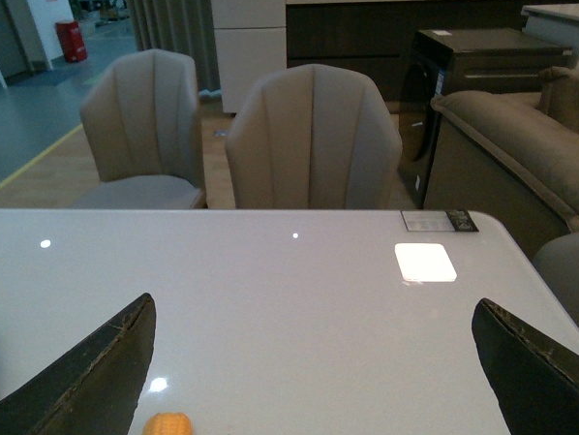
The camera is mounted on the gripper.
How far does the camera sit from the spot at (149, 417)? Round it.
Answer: 0.43 m.
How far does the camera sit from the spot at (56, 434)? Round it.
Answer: 0.06 m.
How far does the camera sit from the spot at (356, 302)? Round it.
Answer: 0.61 m.
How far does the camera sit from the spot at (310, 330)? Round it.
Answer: 0.56 m.
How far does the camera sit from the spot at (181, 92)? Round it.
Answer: 1.18 m.
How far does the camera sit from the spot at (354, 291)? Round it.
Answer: 0.63 m.
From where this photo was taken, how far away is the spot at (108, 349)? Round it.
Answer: 0.08 m.
